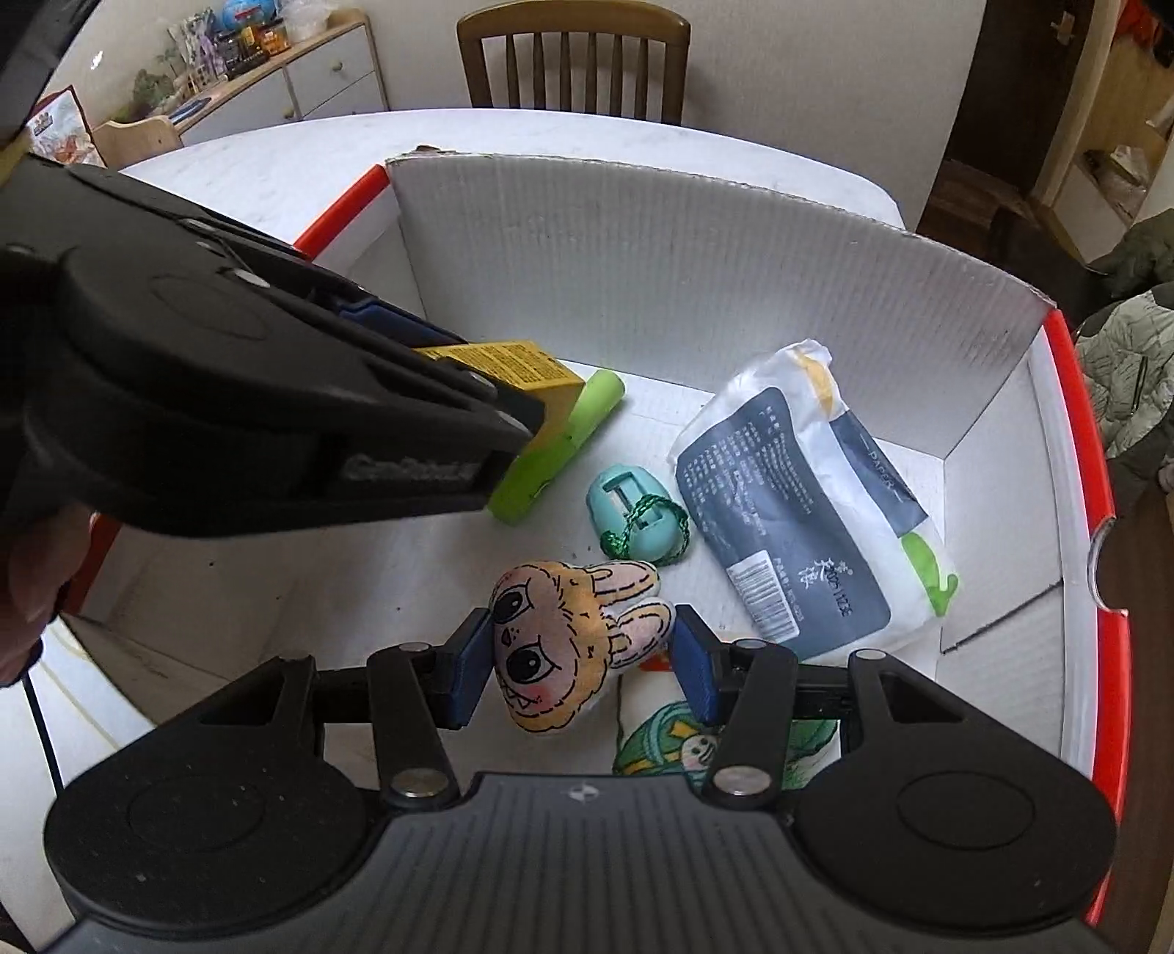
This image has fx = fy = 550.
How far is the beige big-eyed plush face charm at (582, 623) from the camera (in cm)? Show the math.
Actual size ≈ 3.4 cm
Edges: (579, 568), (588, 704)
Size in pixels = √((588 - 579)² + (704 - 568)²) = 136 px
Depth = focal length × actual size / size in pixels = 550 × 3.4 / 136 = 13.8 cm
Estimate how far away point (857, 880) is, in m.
0.038
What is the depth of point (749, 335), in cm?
21.7
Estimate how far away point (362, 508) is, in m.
0.074
